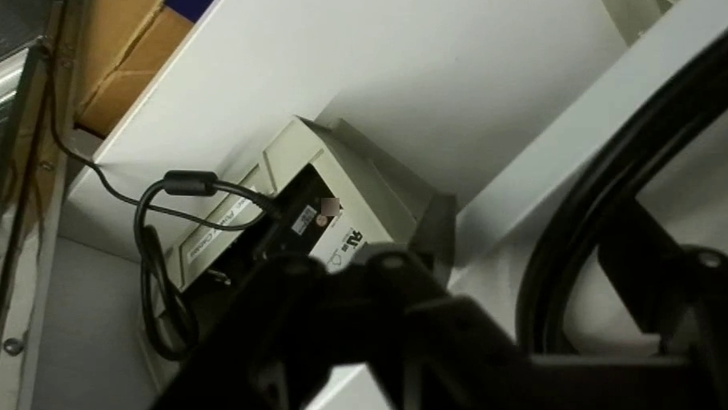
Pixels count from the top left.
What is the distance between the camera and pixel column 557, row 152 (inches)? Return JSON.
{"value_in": 6.1}
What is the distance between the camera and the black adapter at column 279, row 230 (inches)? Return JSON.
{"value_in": 16.0}
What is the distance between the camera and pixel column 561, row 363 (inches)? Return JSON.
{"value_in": 3.6}
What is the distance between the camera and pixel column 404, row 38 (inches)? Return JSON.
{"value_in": 18.1}
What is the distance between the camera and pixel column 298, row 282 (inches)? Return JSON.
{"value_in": 4.5}
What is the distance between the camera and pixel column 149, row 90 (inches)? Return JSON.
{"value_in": 17.3}
